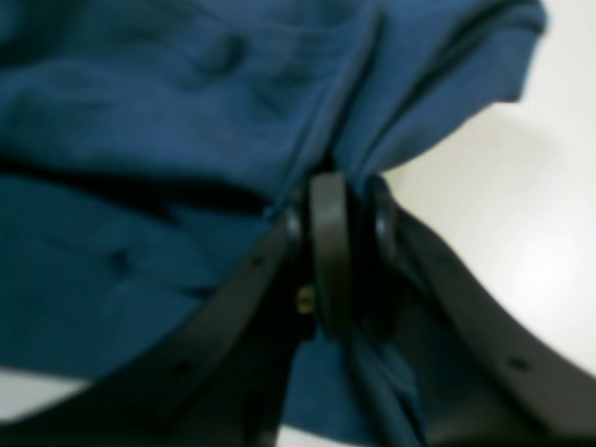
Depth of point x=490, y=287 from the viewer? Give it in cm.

17 centimetres

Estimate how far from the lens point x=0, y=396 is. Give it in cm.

18 centimetres

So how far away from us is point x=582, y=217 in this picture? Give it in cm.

16 centimetres

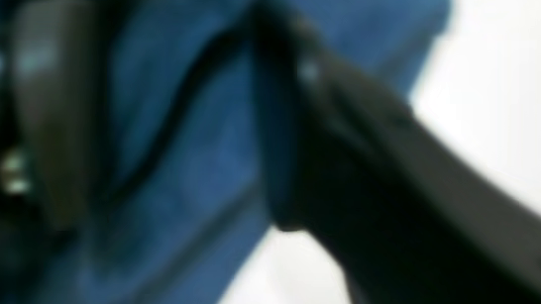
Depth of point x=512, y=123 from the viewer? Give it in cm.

16 centimetres

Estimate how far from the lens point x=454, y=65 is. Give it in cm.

15 centimetres

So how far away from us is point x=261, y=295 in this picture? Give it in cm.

15 centimetres

